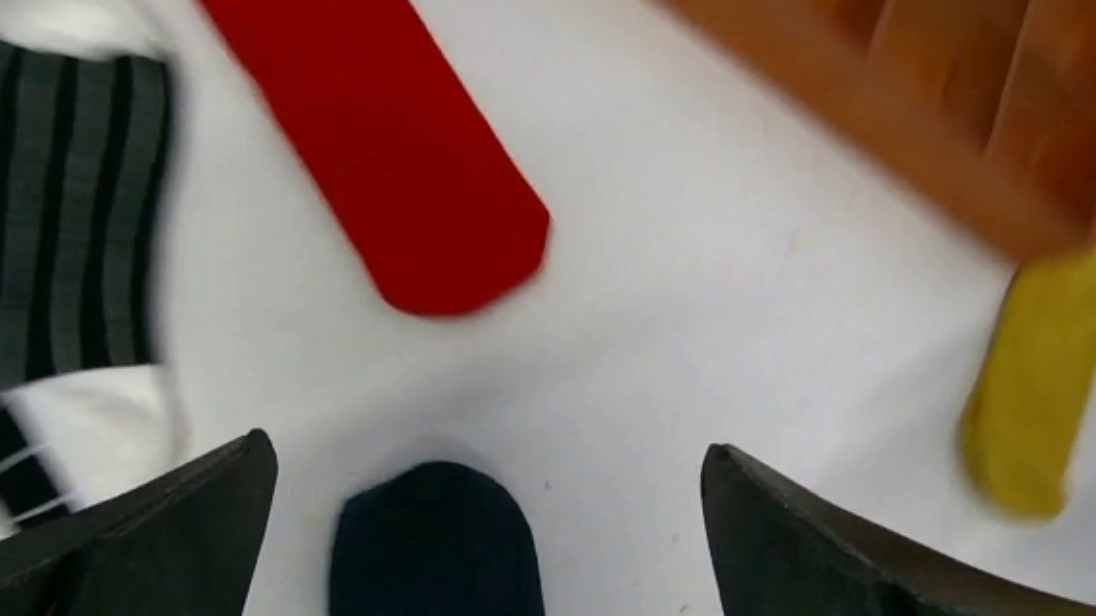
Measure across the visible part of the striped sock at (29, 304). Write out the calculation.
Actual size ≈ 15.6 cm
Opposite edges: (15, 520), (46, 54)
Size in pixels = √((46 - 15)² + (520 - 54)²) = 467 px
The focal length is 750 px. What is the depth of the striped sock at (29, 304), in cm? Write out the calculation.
Distance = focal length × actual size / size in pixels = 750 × 15.6 / 467 = 25.1 cm
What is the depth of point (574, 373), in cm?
32.6
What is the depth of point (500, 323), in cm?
31.6
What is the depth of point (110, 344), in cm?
25.4
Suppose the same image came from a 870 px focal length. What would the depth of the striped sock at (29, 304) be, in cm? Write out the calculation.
Distance = focal length × actual size / size in pixels = 870 × 15.6 / 467 = 29.1 cm
